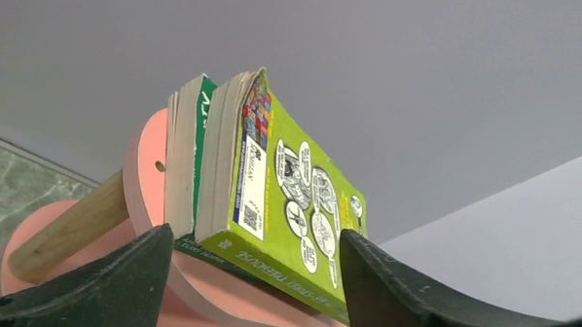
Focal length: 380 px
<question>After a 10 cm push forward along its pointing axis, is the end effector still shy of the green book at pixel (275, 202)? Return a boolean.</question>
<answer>false</answer>
